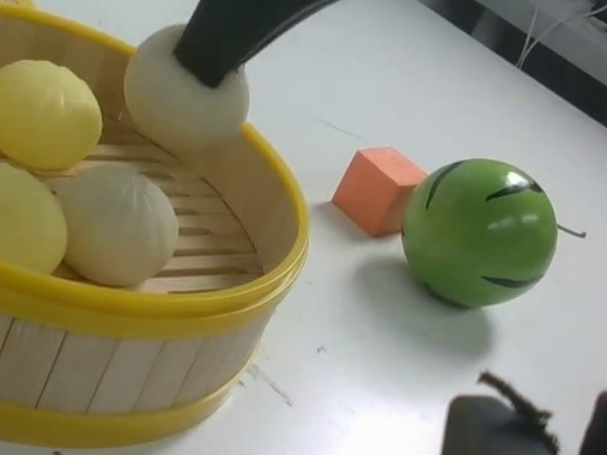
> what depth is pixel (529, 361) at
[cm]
58.4 cm
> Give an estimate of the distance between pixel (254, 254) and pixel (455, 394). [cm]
12.1 cm
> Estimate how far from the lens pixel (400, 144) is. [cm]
77.6 cm
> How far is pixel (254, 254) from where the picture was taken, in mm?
476 mm
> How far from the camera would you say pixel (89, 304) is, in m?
0.340 m
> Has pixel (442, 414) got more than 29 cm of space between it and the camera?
Yes
